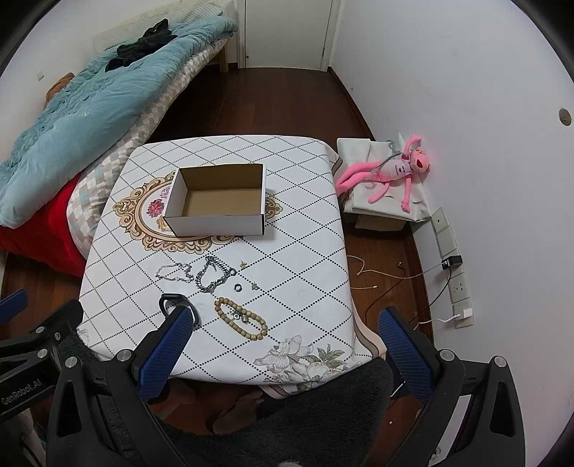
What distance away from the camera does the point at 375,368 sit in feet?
1.05

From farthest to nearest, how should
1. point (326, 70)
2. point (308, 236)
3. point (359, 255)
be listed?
point (326, 70)
point (359, 255)
point (308, 236)

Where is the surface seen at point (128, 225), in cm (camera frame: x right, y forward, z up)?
(-35.3, 40.5, 4.3)

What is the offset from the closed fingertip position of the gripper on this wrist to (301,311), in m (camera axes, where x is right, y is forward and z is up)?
(0.026, 0.232, -0.077)

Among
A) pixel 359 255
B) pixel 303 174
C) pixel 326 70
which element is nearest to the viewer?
pixel 303 174

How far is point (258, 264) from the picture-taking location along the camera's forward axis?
1.288 ft

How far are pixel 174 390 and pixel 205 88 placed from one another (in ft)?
6.88

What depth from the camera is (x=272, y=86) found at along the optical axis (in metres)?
1.54

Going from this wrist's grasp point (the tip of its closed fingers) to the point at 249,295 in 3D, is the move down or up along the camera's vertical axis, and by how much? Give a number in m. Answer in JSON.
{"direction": "down", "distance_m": 0.051}

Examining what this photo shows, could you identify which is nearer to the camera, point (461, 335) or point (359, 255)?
point (461, 335)

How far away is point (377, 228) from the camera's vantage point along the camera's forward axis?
87.0 cm

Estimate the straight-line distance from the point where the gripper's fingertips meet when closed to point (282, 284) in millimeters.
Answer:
252

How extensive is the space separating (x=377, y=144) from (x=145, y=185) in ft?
3.16

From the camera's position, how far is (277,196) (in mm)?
461

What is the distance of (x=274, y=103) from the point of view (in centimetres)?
140.1

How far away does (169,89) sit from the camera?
0.70 meters

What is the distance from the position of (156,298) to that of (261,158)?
0.39 m

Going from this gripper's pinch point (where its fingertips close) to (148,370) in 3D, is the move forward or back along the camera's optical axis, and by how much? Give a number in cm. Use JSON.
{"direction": "back", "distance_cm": 6.8}

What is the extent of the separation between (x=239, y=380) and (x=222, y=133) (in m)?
1.31

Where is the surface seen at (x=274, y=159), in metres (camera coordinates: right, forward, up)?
(-0.028, 0.510, 0.205)

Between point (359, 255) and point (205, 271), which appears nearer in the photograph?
point (205, 271)

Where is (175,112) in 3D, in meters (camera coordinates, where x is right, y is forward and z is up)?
(-0.831, 1.310, 0.995)

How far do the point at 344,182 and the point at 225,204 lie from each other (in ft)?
1.72

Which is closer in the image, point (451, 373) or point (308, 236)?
point (451, 373)

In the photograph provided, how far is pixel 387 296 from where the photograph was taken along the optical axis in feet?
2.73

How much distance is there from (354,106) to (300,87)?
0.54 m

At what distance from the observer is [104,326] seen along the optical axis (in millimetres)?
305
